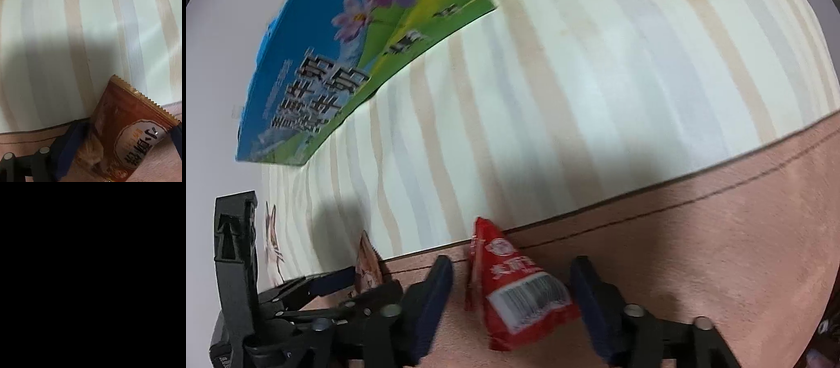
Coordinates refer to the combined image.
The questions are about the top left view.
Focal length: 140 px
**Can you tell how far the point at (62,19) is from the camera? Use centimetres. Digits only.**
11.4

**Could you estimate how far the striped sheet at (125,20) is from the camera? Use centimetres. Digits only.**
10.9

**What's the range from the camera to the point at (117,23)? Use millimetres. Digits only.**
110

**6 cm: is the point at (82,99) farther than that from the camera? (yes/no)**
yes

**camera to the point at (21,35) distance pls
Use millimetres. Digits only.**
119

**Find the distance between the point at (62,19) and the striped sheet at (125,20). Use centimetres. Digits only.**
5.7

